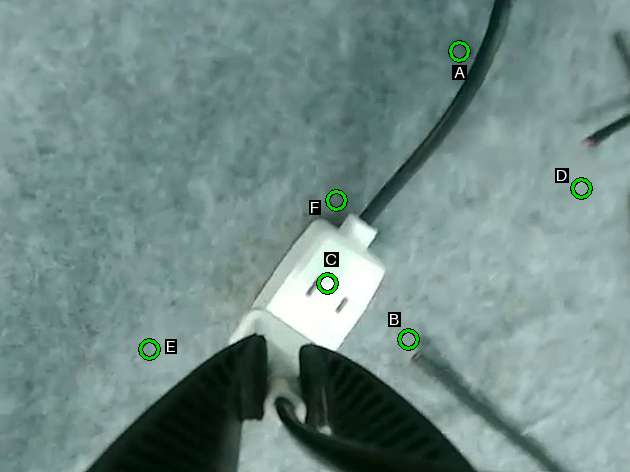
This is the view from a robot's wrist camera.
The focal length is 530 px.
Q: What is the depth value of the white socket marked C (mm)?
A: Around 170 mm
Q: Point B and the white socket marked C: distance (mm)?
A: Around 52 mm
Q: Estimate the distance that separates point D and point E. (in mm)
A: Around 172 mm
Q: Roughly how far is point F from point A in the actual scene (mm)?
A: Around 65 mm
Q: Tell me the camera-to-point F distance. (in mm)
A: Around 184 mm
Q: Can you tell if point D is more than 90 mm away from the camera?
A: Yes
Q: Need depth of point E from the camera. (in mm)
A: Around 184 mm
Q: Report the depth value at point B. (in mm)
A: Around 203 mm
